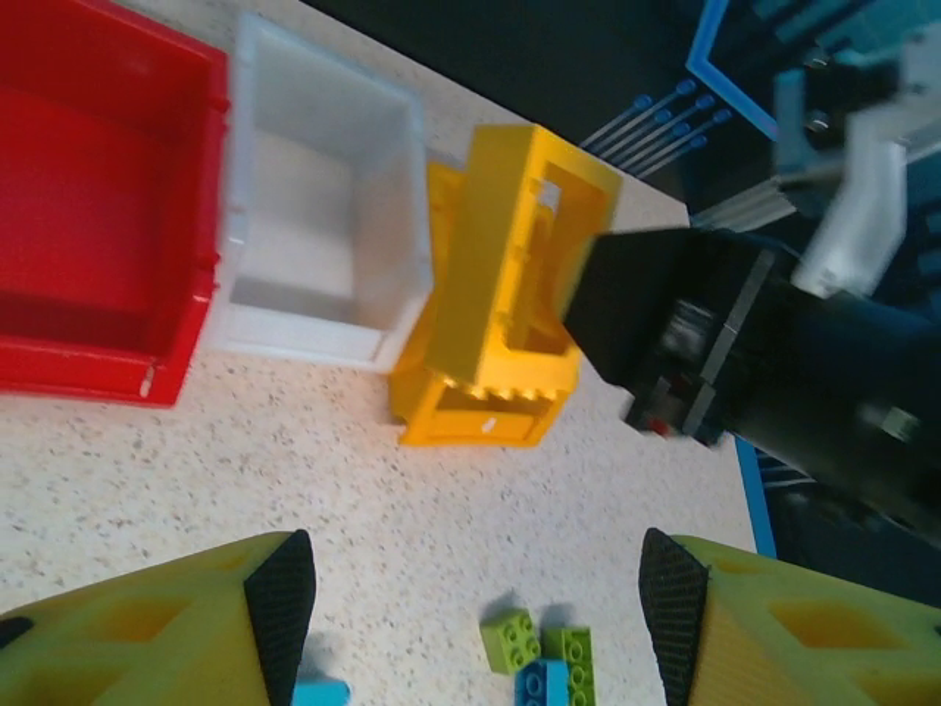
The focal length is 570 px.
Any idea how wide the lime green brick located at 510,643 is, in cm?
Approx. 3.5 cm
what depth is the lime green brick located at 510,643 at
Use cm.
Approx. 37.9 cm
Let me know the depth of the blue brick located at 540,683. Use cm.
Approx. 38.3 cm
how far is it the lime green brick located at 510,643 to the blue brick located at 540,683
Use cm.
Approx. 3.6 cm
